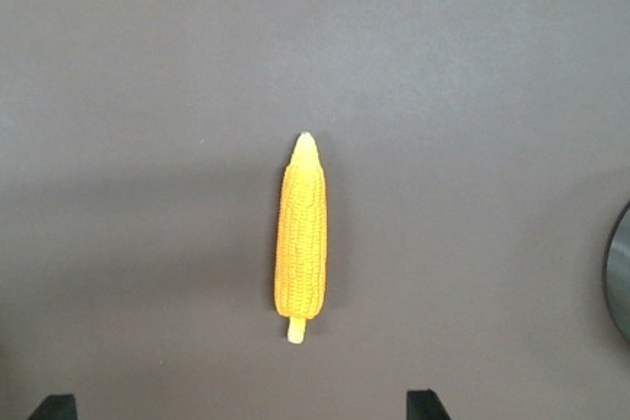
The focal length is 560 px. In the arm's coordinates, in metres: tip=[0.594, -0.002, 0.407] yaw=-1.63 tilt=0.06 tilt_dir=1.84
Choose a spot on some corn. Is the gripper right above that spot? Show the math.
Corn: pixel (301, 222)
Spot straight below the gripper: (289, 204)
Error right in the picture ≈ 0.011 m
Error up in the picture ≈ -0.017 m
Picture right, in the arm's axes = (cos(yaw), sin(yaw)) = (cos(-1.63), sin(-1.63)) = (-0.059, -0.998)
Picture up, in the arm's axes = (-sin(yaw), cos(yaw)) = (0.998, -0.059)
Move = error right × picture right + error up × picture up = 0.011 × (-0.059, -0.998) + (-0.017) × (0.998, -0.059) = (-0.018, -0.010) m
Target = tip + move = (0.594, -0.002) + (-0.018, -0.010) = (0.576, -0.012) m
Distance to move = √((-0.018)² + (-0.010)²) = 0.021 m
Lined up (within 0.02 m)? 0.021 ≥ 0.02, so no
